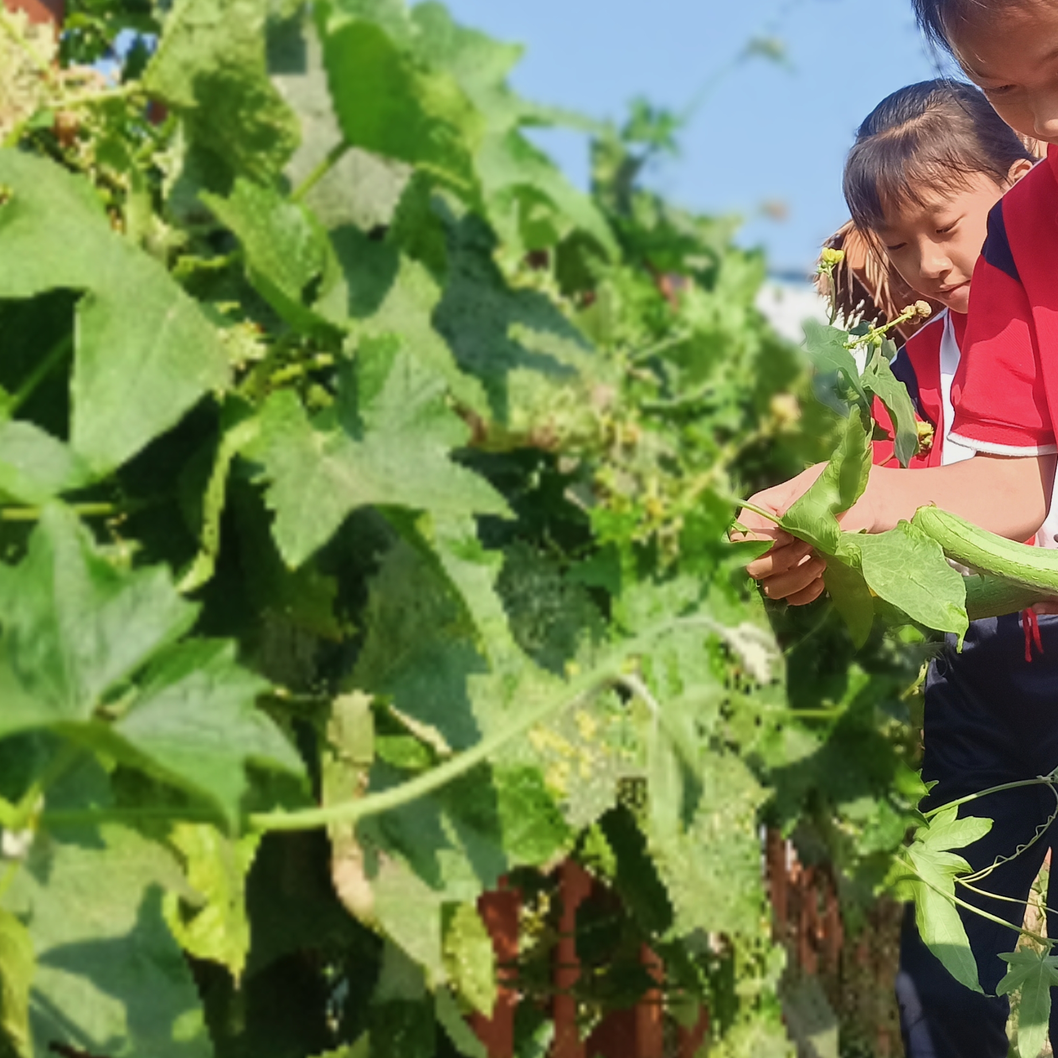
the plant stem at (x=469, y=754) - width (cm): 0.7
